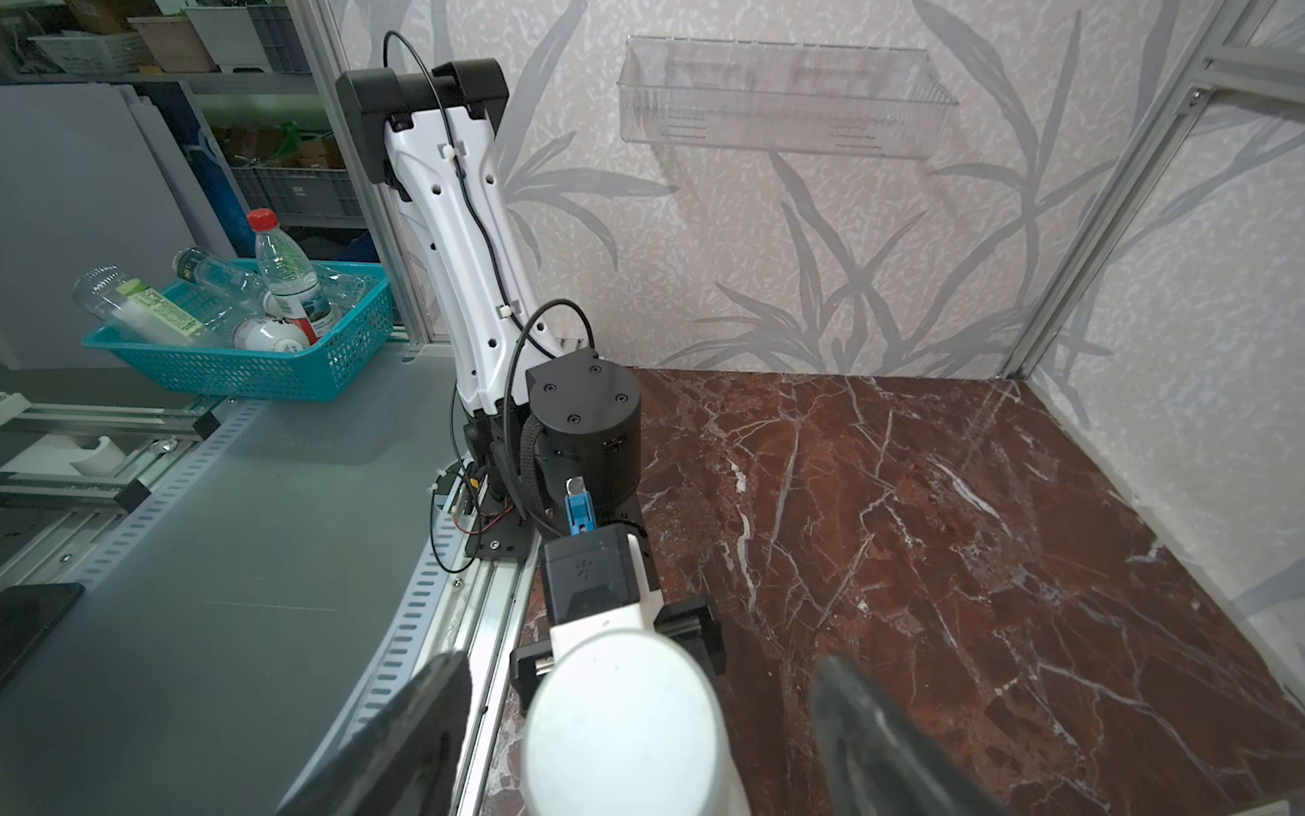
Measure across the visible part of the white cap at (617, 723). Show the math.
Physical span ≈ 3.8 cm
Edge pixels: (527, 723), (722, 723)
Span in pixels = 722 − 527 = 195 px
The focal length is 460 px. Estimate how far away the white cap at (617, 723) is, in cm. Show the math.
Depth = focal length × physical span ÷ span in pixels = 460 × 3.8 ÷ 195 = 9.0 cm
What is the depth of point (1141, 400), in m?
0.58
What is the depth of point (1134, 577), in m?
0.49
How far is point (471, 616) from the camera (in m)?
0.47
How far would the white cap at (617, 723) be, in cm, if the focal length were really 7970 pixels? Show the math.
Depth = focal length × physical span ÷ span in pixels = 7970 × 3.8 ÷ 195 = 155.3 cm
